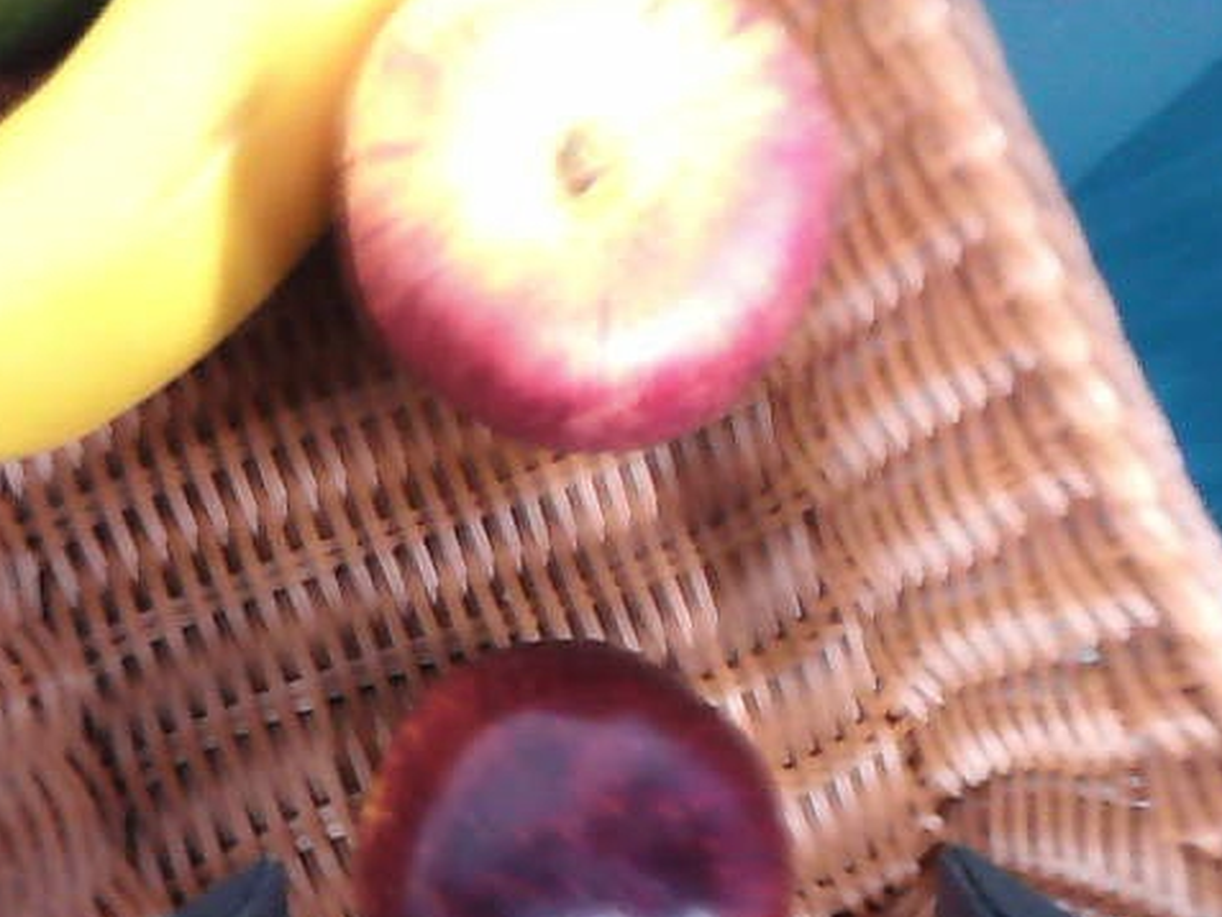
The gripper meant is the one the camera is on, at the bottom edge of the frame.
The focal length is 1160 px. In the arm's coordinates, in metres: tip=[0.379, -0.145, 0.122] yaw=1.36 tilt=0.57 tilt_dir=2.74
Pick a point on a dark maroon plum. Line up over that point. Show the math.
Dark maroon plum: at (577, 877)
Going straight down, the gripper lands at: (604, 882)
Error right in the picture ≈ -0.003 m
Error up in the picture ≈ 0.000 m
Picture right, in the arm's axes = (cos(yaw), sin(yaw)) = (cos(1.36), sin(1.36)) = (0.209, 0.978)
Picture up, in the arm's axes = (-sin(yaw), cos(yaw)) = (-0.978, 0.209)
Move = error right * picture right + error up * picture up = -0.003 * (0.209, 0.978) + 0.000 * (-0.978, 0.209) = (-0.001, -0.003) m
Target = tip + move = (0.379, -0.145) + (-0.001, -0.003) = (0.378, -0.148) m
Length of the move = sqrt((-0.001)^2 + (-0.003)^2) = 0.003 m
Lined up before moving (within 0.02 m)? 0.003 < 0.02, so yes
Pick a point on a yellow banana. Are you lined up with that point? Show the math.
Yellow banana: at (19, 298)
Going straight down, the gripper lands at: (604, 882)
Error right in the picture ≈ -0.074 m
Error up in the picture ≈ 0.071 m
Picture right, in the arm's axes = (cos(yaw), sin(yaw)) = (cos(1.36), sin(1.36)) = (0.209, 0.978)
Picture up, in the arm's axes = (-sin(yaw), cos(yaw)) = (-0.978, 0.209)
Move = error right * picture right + error up * picture up = -0.074 * (0.209, 0.978) + 0.071 * (-0.978, 0.209) = (-0.085, -0.058) m
Target = tip + move = (0.379, -0.145) + (-0.085, -0.058) = (0.294, -0.203) m
Length of the move = sqrt((-0.085)^2 + (-0.058)^2) = 0.103 m
Lined up (within 0.02 m)? 0.103 >= 0.02, so no
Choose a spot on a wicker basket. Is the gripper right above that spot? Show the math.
Wicker basket: at (98, 672)
Going straight down, the gripper lands at: (604, 882)
Error right in the picture ≈ -0.078 m
Error up in the picture ≈ 0.033 m
Picture right, in the arm's axes = (cos(yaw), sin(yaw)) = (cos(1.36), sin(1.36)) = (0.209, 0.978)
Picture up, in the arm's axes = (-sin(yaw), cos(yaw)) = (-0.978, 0.209)
Move = error right * picture right + error up * picture up = -0.078 * (0.209, 0.978) + 0.033 * (-0.978, 0.209) = (-0.049, -0.069) m
Target = tip + move = (0.379, -0.145) + (-0.049, -0.069) = (0.330, -0.214) m
Length of the move = sqrt((-0.049)^2 + (-0.069)^2) = 0.085 m
Lined up (within 0.02 m)? 0.085 >= 0.02, so no
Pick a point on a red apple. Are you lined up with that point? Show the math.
Red apple: at (593, 172)
Going straight down, the gripper lands at: (604, 882)
Error right in the picture ≈ -0.002 m
Error up in the picture ≈ 0.087 m
Picture right, in the arm's axes = (cos(yaw), sin(yaw)) = (cos(1.36), sin(1.36)) = (0.209, 0.978)
Picture up, in the arm's axes = (-sin(yaw), cos(yaw)) = (-0.978, 0.209)
Move = error right * picture right + error up * picture up = -0.002 * (0.209, 0.978) + 0.087 * (-0.978, 0.209) = (-0.086, 0.016) m
Target = tip + move = (0.379, -0.145) + (-0.086, 0.016) = (0.293, -0.129) m
Length of the move = sqrt((-0.086)^2 + 0.016^2) = 0.087 m
Lined up (within 0.02 m)? 0.087 >= 0.02, so no
